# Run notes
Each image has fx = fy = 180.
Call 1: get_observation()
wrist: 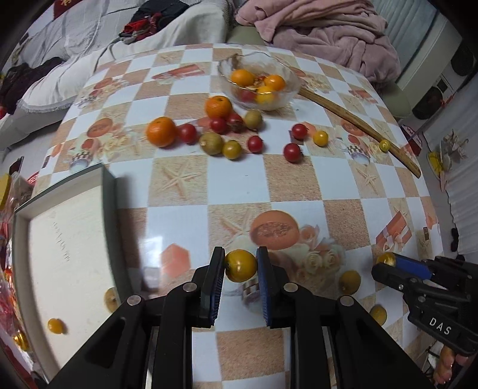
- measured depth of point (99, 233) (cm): 15.7
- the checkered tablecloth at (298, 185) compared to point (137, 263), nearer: point (137, 263)
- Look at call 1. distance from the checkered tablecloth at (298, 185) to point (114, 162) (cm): 23.4
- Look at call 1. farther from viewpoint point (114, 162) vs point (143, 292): point (114, 162)
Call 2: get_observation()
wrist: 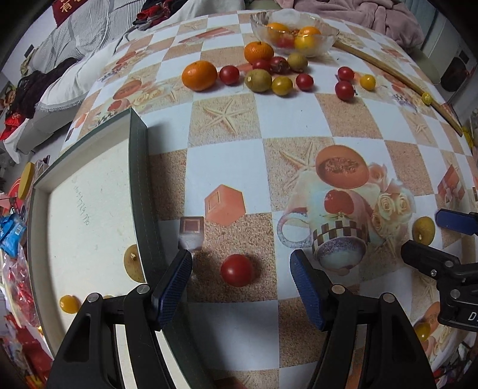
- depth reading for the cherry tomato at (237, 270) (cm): 10.6
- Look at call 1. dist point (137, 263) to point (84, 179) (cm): 12.0
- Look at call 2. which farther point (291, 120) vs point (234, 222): point (291, 120)
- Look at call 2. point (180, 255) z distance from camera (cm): 10.5
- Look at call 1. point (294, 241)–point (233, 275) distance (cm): 9.4
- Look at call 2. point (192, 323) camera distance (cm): 11.5
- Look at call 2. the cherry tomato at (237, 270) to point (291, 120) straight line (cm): 13.5
